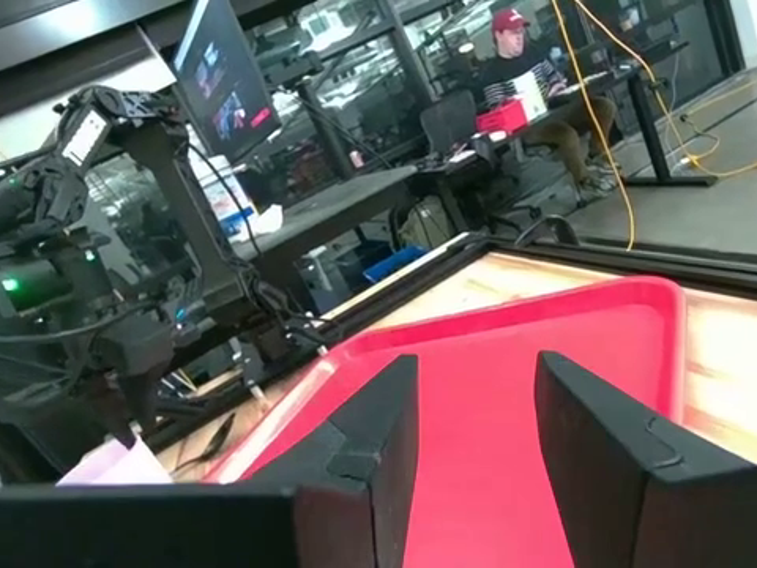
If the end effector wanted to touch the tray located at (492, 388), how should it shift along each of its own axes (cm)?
Right: 5.0 centimetres, then down: 20.0 centimetres, then forward: 31.3 centimetres.

